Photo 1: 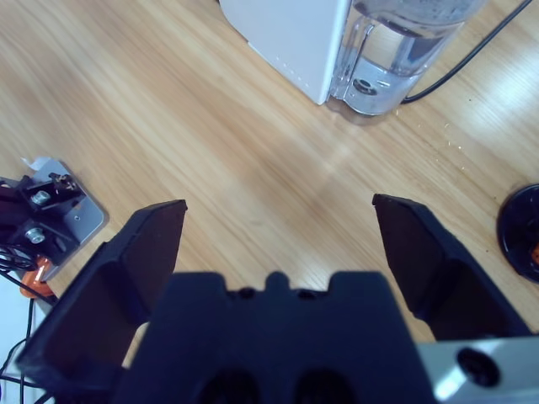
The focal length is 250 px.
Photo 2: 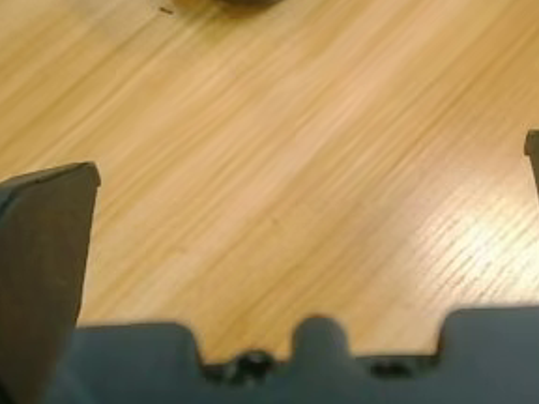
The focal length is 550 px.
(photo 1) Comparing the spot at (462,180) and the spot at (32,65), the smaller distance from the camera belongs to the spot at (462,180).
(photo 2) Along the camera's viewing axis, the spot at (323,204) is 261 millimeters out.
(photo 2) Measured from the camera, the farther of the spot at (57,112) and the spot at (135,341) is the spot at (57,112).
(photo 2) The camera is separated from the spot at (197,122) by 275 millimeters.
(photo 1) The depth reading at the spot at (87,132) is 313 millimeters.
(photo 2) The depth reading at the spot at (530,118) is 270 millimeters.
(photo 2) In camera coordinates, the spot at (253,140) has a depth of 272 millimeters.
